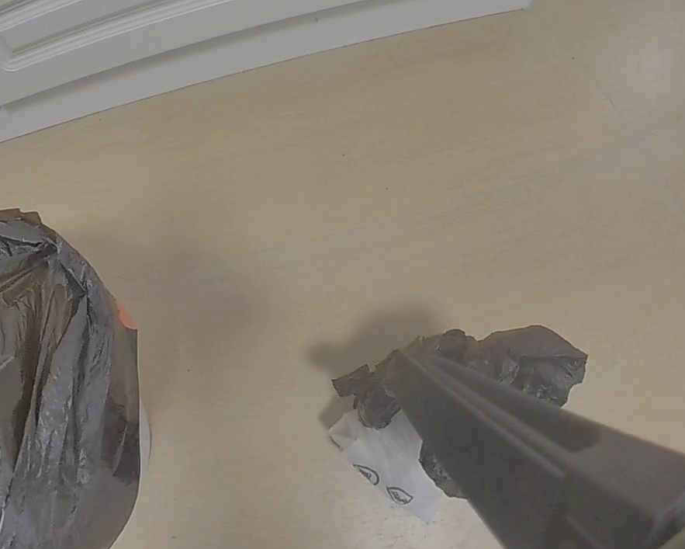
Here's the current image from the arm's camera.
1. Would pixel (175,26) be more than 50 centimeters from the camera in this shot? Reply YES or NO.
NO
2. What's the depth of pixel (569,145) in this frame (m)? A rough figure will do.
It's about 0.47 meters away.
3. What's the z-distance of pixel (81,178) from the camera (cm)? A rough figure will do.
About 42 centimeters.
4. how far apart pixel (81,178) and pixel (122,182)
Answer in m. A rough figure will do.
Roughly 0.06 meters in a straight line.
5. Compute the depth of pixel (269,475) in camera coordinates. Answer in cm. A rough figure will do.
I'd say 35 centimeters.
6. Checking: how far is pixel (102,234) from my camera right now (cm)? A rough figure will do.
That's 41 centimeters.
